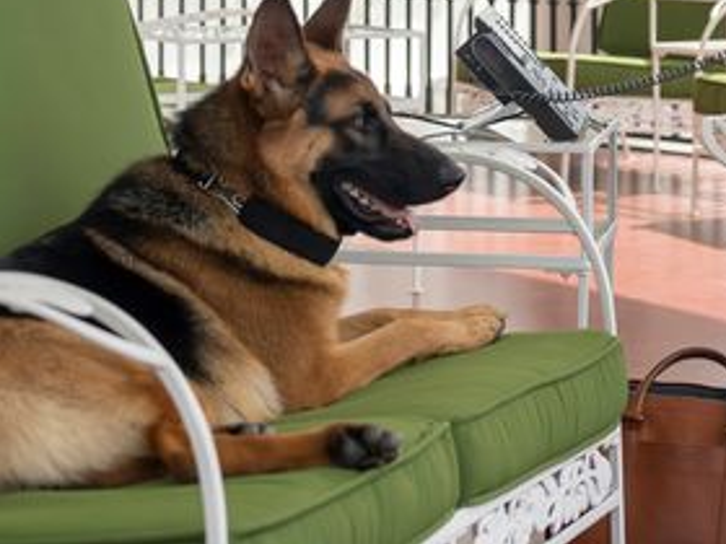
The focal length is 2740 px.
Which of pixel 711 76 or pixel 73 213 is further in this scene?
pixel 711 76

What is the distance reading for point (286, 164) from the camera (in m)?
3.23

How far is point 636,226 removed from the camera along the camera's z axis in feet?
27.4

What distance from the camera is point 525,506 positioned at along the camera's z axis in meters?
3.32

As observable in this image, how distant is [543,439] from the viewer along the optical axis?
131 inches

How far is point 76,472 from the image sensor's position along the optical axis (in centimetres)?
279

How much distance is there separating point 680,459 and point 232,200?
1.02m

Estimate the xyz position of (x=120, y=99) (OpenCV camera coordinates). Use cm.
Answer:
(-32, -23, 363)

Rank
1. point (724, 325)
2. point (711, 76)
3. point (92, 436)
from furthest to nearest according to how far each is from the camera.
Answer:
point (711, 76)
point (724, 325)
point (92, 436)

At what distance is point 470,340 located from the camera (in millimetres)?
3638

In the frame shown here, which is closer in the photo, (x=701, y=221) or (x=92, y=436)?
(x=92, y=436)

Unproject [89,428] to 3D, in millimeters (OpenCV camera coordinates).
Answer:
(-280, 160, 2805)

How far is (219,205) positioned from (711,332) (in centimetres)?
339

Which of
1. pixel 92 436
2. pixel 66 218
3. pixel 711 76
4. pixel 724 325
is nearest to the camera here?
pixel 92 436

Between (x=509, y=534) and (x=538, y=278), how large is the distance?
163 inches

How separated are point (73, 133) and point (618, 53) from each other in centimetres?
588

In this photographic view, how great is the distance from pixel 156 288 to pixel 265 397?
0.65 ft

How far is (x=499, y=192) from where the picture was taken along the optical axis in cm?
913

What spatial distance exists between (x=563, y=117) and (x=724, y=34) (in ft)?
15.3

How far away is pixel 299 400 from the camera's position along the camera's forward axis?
10.7 feet

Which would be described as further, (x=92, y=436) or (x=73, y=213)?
(x=73, y=213)

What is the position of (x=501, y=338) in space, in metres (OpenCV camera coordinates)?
(0.19, 0.09, 3.71)

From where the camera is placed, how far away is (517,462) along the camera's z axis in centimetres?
322
